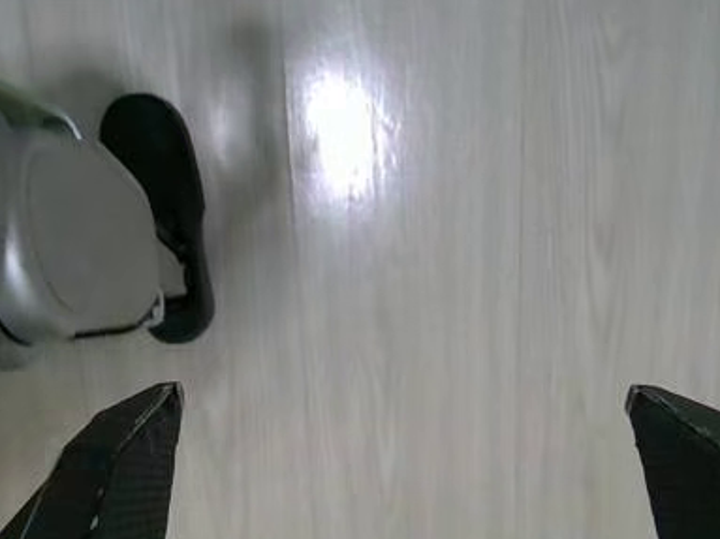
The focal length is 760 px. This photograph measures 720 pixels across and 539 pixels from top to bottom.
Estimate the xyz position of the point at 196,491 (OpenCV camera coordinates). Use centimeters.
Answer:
(-13.9, 18.9, 63.6)

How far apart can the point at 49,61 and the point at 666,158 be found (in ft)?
1.55

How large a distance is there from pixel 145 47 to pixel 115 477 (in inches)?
20.81

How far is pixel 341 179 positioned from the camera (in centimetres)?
59.1

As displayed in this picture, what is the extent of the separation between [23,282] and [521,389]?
473 millimetres

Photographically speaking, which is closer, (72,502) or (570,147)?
(72,502)

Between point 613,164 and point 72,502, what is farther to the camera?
point 613,164

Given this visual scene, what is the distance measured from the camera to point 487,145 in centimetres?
59.0

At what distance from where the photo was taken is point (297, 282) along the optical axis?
0.60m

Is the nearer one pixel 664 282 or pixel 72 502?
pixel 72 502

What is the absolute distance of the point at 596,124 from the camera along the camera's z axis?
0.59m

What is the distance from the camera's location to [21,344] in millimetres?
260

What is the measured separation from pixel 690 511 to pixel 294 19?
526mm

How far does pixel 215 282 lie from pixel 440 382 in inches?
7.95

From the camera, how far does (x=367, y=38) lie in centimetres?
57.0

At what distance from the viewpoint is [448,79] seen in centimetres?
57.9

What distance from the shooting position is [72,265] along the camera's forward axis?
10.70 inches

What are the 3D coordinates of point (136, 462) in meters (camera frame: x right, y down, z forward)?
(-0.026, 0.023, 0.087)

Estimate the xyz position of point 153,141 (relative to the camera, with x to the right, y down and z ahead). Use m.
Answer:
(-0.150, -0.092, 0.554)

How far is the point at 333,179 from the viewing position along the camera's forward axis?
1.938ft

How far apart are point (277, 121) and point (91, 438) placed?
506 millimetres
